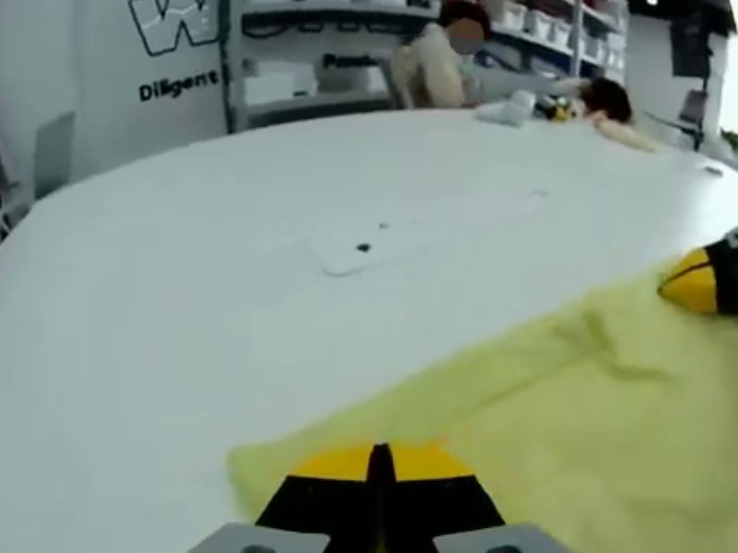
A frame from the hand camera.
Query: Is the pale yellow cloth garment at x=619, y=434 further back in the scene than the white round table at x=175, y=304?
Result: No.
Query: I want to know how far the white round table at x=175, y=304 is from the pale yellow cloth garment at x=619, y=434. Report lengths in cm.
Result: About 24.7cm.
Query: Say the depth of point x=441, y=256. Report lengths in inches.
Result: About 9.2in.
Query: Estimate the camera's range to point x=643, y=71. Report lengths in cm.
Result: About 315.9cm.
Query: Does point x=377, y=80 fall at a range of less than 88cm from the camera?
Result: No.
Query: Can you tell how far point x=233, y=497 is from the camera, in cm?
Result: About 10.3cm.
